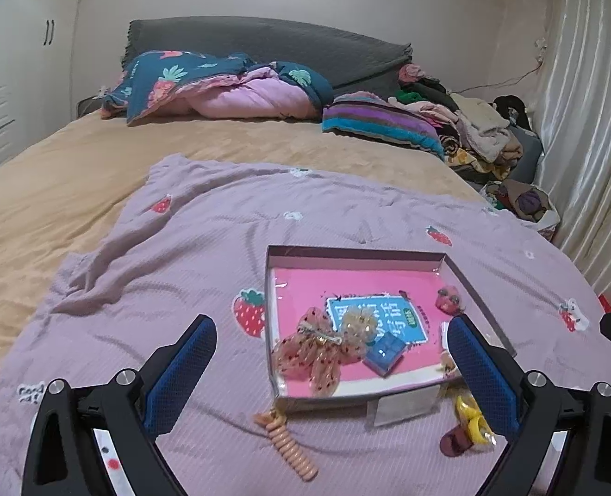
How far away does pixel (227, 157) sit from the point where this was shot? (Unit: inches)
I'd estimate 30.5 inches.
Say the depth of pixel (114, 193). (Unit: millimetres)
That's 530 millimetres.
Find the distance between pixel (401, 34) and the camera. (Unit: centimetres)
169.3 centimetres from the camera.
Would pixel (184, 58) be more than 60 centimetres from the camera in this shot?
Yes.
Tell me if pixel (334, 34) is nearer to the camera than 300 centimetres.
Yes.
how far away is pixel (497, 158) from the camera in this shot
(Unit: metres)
1.532 metres.
